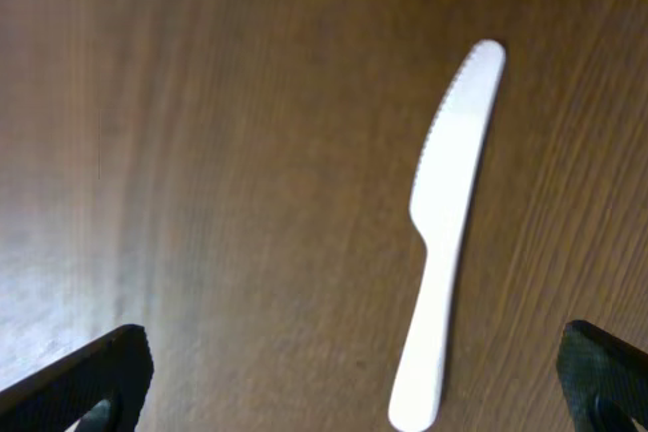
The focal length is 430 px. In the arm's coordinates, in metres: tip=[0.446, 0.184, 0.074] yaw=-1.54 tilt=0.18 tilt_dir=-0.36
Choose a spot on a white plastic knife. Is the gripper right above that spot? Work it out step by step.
White plastic knife: at (446, 166)
Where the gripper would land: (341, 218)
Offset right in the picture ~ 0.041 m
Offset up in the picture ~ 0.022 m
Picture right, in the arm's axes = (cos(yaw), sin(yaw)) = (cos(-1.54), sin(-1.54)) = (0.031, -1.000)
Picture up, in the arm's axes = (-sin(yaw), cos(yaw)) = (1.000, 0.031)
Move = offset right * picture right + offset up * picture up = 0.041 * (0.031, -1.000) + 0.022 * (1.000, 0.031) = (0.023, -0.040) m
Goal = tip + move = (0.446, 0.184) + (0.023, -0.040) = (0.469, 0.144) m
Distance to move = sqrt(0.023**2 + (-0.040)**2) = 0.046 m
Lined up (within 0.02 m)? 0.046 >= 0.02, so no
